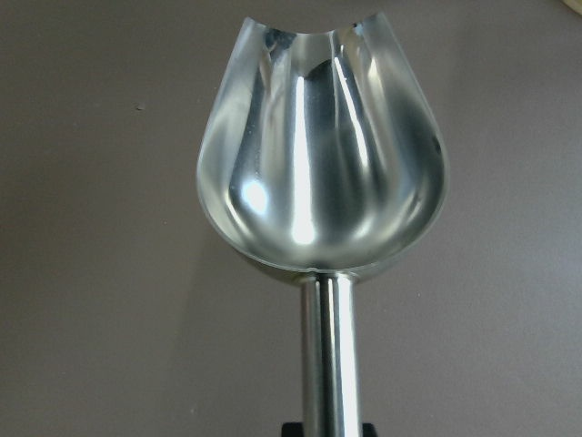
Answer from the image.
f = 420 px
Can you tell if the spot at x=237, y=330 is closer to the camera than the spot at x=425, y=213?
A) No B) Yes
A
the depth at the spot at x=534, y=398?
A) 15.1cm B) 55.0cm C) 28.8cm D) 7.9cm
C
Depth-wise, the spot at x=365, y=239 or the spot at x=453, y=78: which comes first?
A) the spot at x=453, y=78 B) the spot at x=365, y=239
B
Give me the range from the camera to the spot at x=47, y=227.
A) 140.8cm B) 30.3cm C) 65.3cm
B
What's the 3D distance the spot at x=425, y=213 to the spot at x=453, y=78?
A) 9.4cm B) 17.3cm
B
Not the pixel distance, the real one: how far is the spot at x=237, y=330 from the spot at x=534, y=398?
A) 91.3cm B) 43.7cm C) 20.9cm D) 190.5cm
C
